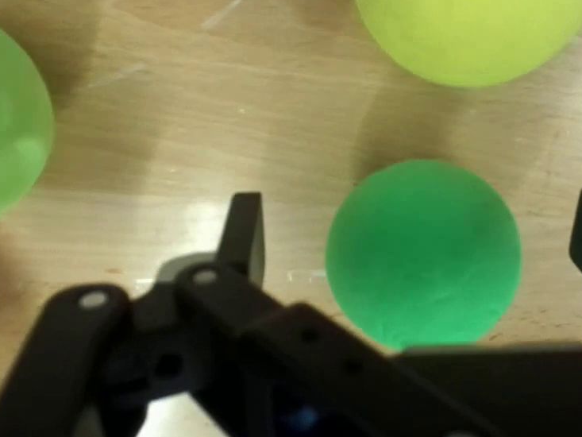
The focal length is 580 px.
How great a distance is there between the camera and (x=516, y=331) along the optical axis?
0.222m

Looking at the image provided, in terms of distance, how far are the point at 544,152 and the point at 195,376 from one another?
136mm

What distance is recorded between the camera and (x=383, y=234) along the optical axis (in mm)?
153

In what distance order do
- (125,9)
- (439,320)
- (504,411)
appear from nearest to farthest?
(504,411) → (439,320) → (125,9)

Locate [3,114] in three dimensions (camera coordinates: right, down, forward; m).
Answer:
(-0.075, -0.027, 0.158)

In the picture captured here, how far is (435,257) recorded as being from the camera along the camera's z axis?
0.148m

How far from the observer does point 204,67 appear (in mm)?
186

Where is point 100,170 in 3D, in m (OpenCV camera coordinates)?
(-0.066, -0.017, 0.208)

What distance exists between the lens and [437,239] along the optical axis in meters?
0.149

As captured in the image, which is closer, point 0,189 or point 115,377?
point 115,377

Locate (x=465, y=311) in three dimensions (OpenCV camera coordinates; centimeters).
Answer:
(4.6, 2.4, 15.0)

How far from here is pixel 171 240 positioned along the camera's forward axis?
0.218 meters

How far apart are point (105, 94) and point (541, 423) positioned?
0.542 feet

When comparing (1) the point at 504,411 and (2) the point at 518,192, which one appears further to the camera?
(2) the point at 518,192

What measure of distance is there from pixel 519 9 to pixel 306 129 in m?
0.082

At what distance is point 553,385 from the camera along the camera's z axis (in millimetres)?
83

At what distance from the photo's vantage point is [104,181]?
0.688 feet

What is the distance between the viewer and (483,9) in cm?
12.6

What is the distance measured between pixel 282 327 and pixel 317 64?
0.112 meters

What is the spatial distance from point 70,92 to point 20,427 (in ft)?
0.457

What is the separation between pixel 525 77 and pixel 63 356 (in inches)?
5.91

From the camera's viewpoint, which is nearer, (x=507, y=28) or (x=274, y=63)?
(x=507, y=28)

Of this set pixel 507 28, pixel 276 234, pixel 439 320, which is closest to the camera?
pixel 507 28
